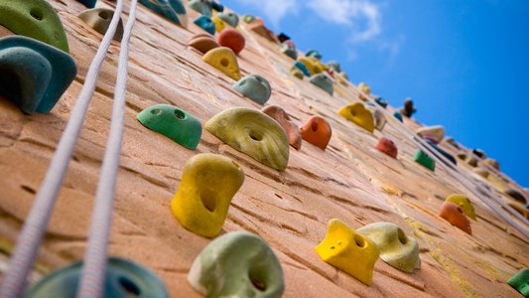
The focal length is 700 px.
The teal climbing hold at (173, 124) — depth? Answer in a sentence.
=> Seen from the camera, the teal climbing hold at (173, 124) lies at a depth of 132.7 cm.
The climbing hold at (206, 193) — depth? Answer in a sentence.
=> Seen from the camera, the climbing hold at (206, 193) lies at a depth of 105.6 cm.
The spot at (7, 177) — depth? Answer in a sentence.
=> Seen from the camera, the spot at (7, 177) lies at a depth of 92.4 cm.
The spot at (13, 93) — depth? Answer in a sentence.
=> Seen from the camera, the spot at (13, 93) lies at a depth of 105.3 cm.
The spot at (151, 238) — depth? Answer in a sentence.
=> Seen from the camera, the spot at (151, 238) lies at a depth of 97.1 cm.
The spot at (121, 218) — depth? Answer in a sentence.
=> Seen from the camera, the spot at (121, 218) lies at a depth of 98.6 cm.
